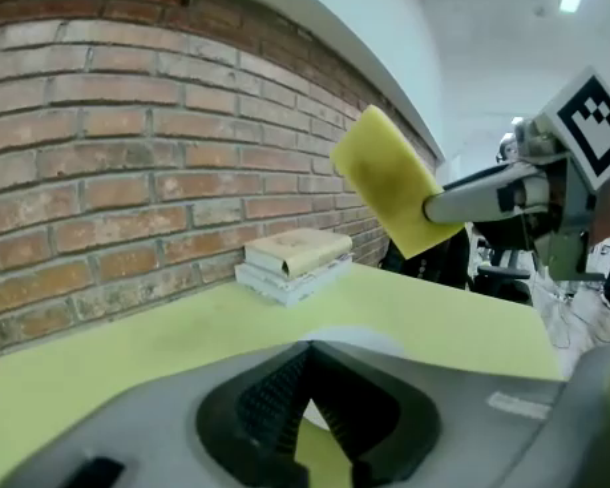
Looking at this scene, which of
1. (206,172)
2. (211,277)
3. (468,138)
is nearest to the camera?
(206,172)

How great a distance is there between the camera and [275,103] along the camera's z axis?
443mm

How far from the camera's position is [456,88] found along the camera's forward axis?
186.5 cm

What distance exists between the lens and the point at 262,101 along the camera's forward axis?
416 mm

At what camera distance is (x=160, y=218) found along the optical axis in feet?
1.021

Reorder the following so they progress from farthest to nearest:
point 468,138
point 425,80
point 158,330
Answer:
point 468,138, point 425,80, point 158,330

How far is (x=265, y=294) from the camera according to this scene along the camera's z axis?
37.9 centimetres

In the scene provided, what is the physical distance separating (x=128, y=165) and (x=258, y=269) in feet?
1.014

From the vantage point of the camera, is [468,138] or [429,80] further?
[468,138]

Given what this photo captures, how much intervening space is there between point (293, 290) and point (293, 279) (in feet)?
0.082

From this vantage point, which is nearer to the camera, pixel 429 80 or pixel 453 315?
pixel 453 315

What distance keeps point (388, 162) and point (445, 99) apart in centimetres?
304.5

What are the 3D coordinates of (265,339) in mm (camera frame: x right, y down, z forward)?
(-56, 136, 264)

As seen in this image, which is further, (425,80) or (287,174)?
(425,80)

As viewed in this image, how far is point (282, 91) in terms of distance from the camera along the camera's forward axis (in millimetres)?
450

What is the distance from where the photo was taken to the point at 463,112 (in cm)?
194.4

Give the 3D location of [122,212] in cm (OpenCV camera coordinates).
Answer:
(-30.0, -5.4, 26.1)

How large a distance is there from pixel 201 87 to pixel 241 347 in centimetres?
46.8

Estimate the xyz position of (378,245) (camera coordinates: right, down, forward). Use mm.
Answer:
(402, 7, 1067)

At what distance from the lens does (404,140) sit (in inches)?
6.31

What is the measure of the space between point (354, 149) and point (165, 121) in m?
0.334

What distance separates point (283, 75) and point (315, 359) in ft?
2.023

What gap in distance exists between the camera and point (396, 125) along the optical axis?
106.2 cm
